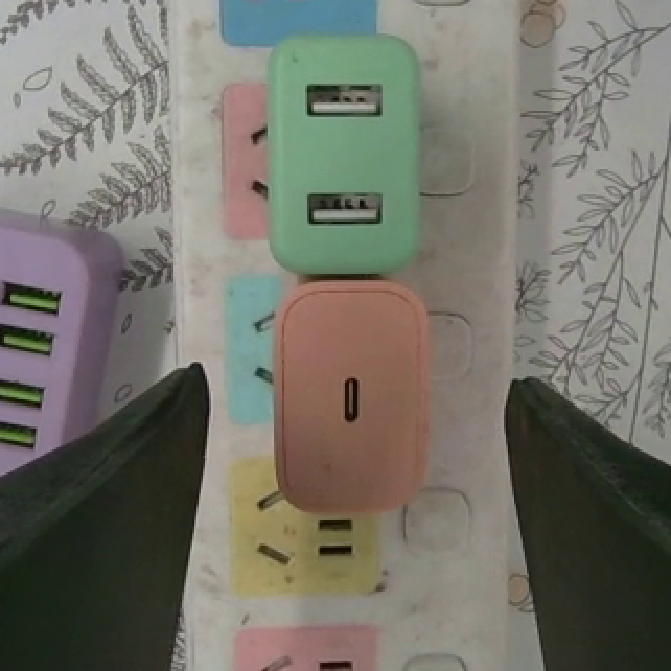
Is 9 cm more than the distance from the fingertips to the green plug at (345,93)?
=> yes
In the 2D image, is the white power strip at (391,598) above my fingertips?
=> no
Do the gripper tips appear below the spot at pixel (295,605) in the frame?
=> no
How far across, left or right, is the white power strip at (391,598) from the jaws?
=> right 0.8 cm
